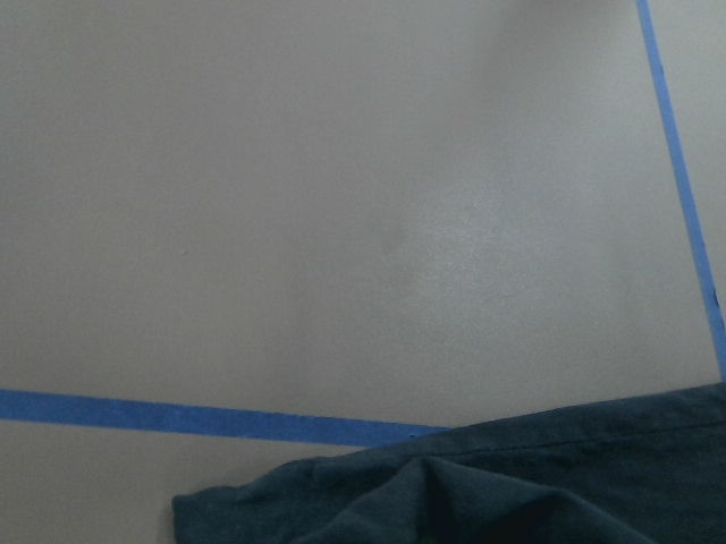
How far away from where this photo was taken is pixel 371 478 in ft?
0.723

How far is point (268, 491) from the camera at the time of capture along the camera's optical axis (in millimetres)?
212

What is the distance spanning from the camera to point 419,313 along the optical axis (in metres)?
0.271

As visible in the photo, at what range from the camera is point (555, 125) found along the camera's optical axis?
14.11 inches

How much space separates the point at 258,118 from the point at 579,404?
0.232m

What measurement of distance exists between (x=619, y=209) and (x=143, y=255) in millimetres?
285

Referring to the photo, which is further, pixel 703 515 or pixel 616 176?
pixel 616 176

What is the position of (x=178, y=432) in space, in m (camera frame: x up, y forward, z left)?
(-0.065, 0.216, 0.076)

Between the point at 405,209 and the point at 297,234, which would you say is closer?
the point at 297,234

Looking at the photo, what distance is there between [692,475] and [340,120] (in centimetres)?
27.0

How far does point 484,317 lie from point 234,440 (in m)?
0.139

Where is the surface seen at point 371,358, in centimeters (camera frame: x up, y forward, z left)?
(-4.1, 25.6, -0.4)

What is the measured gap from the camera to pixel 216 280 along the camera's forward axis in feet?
0.820

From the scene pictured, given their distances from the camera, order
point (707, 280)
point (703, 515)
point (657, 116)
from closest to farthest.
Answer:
point (703, 515) → point (707, 280) → point (657, 116)

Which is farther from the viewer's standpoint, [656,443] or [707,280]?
[707,280]

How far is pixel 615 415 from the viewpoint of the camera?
27.2 cm

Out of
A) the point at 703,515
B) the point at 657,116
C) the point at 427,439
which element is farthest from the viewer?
the point at 657,116

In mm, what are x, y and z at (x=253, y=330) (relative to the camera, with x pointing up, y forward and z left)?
(-26, 244, 51)

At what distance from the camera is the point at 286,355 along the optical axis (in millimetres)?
243

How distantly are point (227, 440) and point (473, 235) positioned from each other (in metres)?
0.168

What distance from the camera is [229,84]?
300 millimetres

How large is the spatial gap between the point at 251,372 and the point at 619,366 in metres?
0.200

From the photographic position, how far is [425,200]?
0.983 feet
